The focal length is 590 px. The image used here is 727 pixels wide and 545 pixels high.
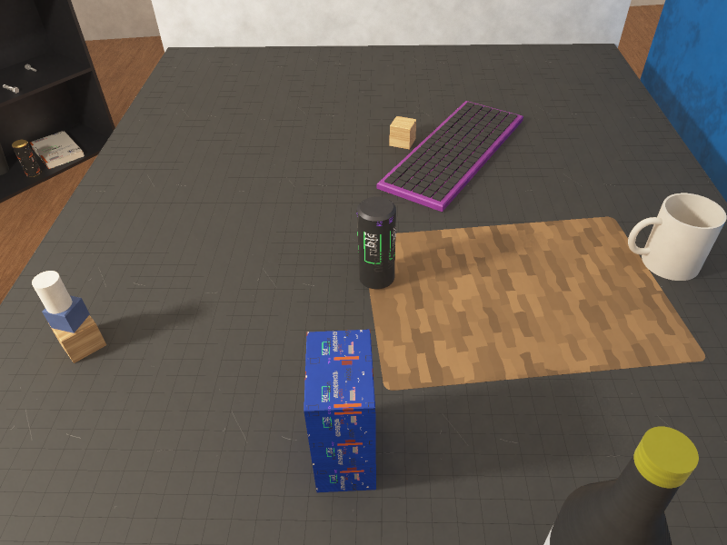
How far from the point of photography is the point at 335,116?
48.62 inches

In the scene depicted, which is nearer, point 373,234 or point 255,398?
point 255,398

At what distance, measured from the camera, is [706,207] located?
846 mm

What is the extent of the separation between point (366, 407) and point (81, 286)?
558 millimetres

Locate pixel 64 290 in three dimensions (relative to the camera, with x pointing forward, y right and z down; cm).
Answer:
(72.1, -36.9, 2.2)

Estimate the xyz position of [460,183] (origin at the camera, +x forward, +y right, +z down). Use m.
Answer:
(1.025, 0.169, -0.155)

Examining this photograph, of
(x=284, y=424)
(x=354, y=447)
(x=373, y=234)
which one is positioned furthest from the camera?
(x=373, y=234)

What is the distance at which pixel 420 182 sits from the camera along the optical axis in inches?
40.61

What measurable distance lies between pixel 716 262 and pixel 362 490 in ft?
2.11

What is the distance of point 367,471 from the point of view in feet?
2.00

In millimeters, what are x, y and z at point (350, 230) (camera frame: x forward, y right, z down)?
(960, -22, -69)

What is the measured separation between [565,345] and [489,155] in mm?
451

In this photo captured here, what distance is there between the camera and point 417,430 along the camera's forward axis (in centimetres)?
68.9

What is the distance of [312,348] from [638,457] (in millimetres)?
318

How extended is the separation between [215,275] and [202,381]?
0.20 meters

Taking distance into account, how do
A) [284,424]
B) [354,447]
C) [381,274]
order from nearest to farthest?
1. [354,447]
2. [284,424]
3. [381,274]

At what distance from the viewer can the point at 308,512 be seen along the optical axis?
620mm

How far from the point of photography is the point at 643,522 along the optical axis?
367 millimetres

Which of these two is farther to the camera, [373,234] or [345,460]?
[373,234]

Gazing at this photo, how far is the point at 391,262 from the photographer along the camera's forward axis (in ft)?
2.73

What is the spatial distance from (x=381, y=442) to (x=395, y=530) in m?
0.10

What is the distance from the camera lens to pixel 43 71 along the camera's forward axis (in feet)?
7.03
